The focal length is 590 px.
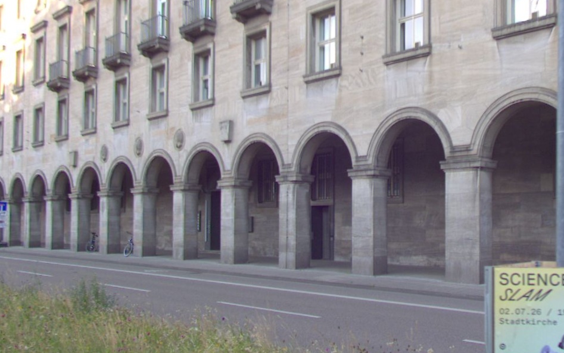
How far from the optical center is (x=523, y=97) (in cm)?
1459

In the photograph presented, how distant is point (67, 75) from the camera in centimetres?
3661

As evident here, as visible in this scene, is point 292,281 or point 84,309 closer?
point 84,309

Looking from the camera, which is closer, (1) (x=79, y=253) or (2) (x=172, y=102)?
(2) (x=172, y=102)

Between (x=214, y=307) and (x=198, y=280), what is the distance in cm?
761

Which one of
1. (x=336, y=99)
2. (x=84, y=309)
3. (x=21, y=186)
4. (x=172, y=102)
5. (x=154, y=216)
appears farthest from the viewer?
(x=21, y=186)

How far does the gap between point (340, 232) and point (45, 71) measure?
24326mm

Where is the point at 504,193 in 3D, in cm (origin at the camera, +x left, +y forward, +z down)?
(-724, 1853, 52)

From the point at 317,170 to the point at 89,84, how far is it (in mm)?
15554

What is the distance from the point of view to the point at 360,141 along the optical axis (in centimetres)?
1883

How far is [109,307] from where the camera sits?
9105 mm

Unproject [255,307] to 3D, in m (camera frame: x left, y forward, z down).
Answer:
(0.51, 11.95, 2.56)

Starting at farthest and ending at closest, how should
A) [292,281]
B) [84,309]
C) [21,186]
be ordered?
[21,186], [292,281], [84,309]

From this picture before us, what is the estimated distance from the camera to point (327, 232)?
25.5m

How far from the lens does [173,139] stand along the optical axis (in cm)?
2756

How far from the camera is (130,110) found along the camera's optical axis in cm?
3080

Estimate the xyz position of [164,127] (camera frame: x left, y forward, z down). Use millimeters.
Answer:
(5204, 28129, -2138)

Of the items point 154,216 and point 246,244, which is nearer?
point 246,244

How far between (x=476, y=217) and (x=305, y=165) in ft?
24.6

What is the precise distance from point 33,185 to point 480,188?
107 feet

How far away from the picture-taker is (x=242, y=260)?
78.4 feet

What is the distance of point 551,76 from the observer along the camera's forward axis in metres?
14.1

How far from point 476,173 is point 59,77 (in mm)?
28572
